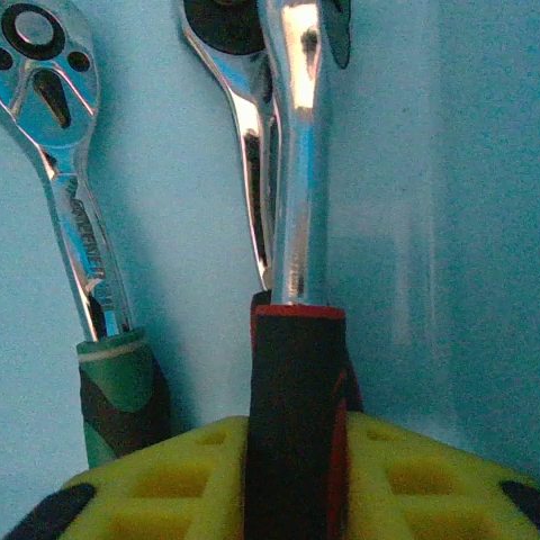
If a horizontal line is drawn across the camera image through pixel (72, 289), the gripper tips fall below it.
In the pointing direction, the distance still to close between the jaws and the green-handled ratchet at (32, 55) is 5 cm.
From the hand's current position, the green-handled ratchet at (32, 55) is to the left.
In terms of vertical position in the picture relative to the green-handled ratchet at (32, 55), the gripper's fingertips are further down.
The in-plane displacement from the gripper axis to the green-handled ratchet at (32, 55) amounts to 7 cm to the left and 7 cm up.
